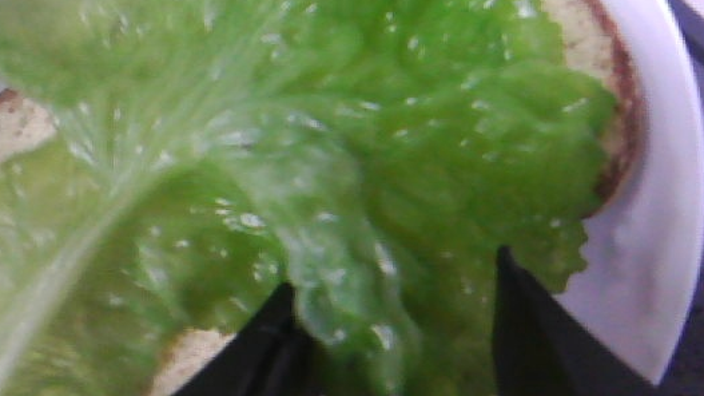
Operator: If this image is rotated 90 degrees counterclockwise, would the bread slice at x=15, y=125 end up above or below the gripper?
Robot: Below.
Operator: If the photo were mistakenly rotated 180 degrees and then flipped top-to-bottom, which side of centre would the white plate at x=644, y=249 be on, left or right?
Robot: Left.
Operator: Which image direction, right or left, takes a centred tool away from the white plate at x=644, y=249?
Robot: Left.
